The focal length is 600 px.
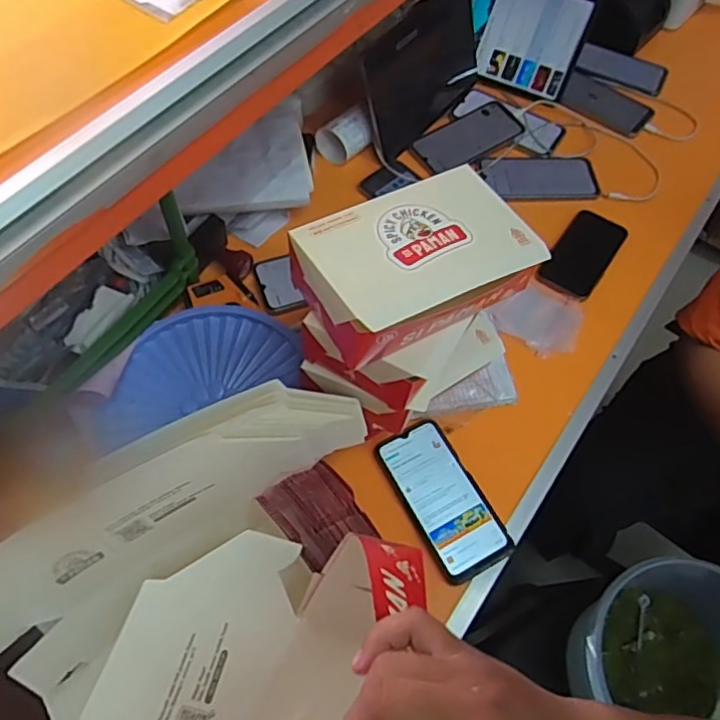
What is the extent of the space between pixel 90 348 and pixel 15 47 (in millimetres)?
300

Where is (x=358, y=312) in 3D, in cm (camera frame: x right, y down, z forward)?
(-0.1, -3.3, 41.8)

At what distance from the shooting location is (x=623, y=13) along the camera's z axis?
3.126 feet

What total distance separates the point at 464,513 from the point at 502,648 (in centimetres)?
63.2

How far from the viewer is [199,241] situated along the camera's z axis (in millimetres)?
770

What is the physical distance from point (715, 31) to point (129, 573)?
46.91 inches

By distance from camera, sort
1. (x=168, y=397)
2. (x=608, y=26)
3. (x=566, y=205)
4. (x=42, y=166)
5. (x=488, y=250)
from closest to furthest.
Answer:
(x=42, y=166)
(x=488, y=250)
(x=168, y=397)
(x=566, y=205)
(x=608, y=26)

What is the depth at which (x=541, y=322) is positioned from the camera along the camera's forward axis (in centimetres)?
72.9

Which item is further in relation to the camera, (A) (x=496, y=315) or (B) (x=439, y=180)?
(A) (x=496, y=315)

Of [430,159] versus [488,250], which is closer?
[488,250]

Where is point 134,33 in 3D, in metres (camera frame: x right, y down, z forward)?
(-0.185, -0.268, 0.489)

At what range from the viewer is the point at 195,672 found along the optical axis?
44.7 centimetres

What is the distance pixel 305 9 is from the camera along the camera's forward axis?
0.511m

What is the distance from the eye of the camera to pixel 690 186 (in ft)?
2.710

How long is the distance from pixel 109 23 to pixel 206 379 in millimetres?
355

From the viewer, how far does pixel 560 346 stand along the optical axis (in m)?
0.711

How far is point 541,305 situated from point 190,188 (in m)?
0.465

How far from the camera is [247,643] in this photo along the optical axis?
0.467 m

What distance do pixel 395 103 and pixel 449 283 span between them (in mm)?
600

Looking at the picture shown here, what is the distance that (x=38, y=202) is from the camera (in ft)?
1.325

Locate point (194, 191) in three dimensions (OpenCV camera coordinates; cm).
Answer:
(-20.8, -21.3, 75.3)

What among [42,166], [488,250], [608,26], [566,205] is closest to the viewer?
[42,166]
